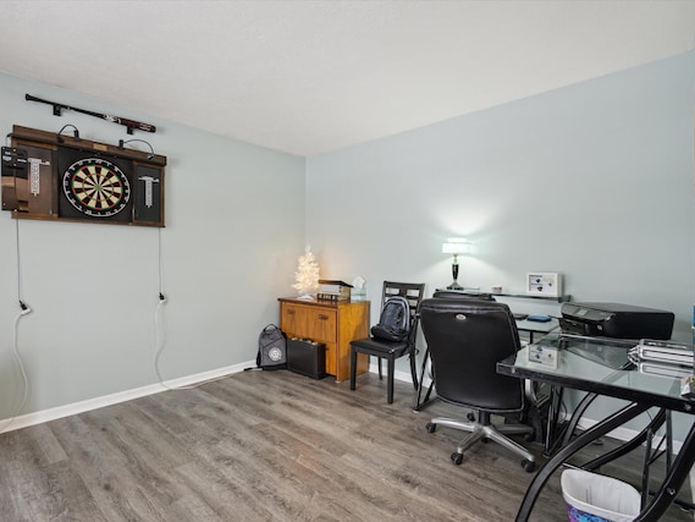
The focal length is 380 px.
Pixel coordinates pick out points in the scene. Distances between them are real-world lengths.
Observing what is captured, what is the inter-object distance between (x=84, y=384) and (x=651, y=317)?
4.01 meters

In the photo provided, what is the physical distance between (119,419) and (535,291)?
11.1 ft

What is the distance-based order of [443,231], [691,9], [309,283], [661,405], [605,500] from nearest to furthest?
[661,405] < [605,500] < [691,9] < [443,231] < [309,283]

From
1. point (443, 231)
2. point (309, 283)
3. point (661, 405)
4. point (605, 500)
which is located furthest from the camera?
point (309, 283)

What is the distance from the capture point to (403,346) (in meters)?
3.44

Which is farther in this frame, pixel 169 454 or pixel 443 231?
pixel 443 231

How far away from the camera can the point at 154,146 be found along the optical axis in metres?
3.49

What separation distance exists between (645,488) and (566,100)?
2579mm

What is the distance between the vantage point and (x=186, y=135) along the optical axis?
3.72m

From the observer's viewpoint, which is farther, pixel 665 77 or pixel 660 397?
pixel 665 77

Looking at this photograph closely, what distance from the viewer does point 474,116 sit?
3.47 m

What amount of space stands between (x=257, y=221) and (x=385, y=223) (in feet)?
4.87

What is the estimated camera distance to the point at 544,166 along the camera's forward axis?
121 inches

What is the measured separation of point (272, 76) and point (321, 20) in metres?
0.75

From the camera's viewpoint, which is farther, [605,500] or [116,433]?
[116,433]

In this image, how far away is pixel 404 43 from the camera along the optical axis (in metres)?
2.33

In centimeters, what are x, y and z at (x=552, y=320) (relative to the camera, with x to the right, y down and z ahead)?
(155, 45, 291)

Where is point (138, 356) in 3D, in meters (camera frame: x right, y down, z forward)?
(-1.92, 0.87, 3.37)

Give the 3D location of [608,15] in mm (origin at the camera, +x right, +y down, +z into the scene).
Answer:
(1418, -1336, 2102)

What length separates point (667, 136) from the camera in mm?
2556

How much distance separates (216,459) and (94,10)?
2.67 metres

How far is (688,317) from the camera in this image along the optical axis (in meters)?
2.48

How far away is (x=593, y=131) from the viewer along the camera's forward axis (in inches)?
112
